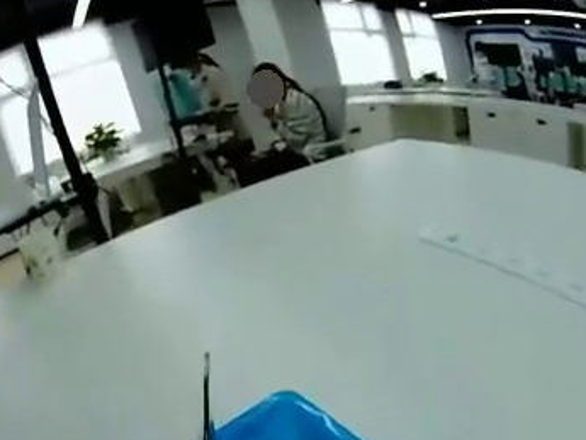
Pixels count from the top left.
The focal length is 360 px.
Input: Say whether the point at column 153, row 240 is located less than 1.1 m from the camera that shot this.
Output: yes
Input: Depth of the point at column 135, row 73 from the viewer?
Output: about 3.784 m
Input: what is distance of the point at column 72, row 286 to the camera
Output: about 0.450 m
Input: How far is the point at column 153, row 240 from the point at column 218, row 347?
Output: about 0.336 m
